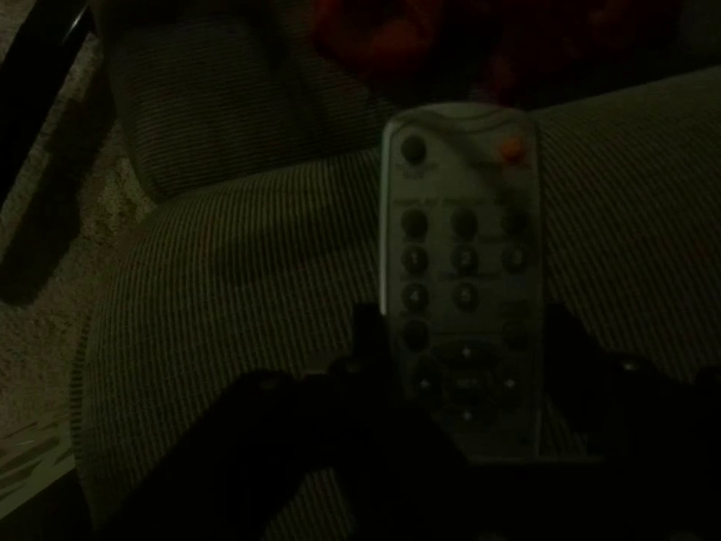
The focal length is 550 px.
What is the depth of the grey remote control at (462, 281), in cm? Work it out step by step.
Actual span ≈ 4.7 cm
Endpoints: (378, 281), (543, 281)
Apparent span = 543 - 378 = 165 px
Depth = focal length · actual span / apparent span = 550 · 4.7 / 165 = 15.7 cm
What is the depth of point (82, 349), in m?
0.41
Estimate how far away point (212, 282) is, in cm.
36.4
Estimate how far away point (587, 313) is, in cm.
31.4
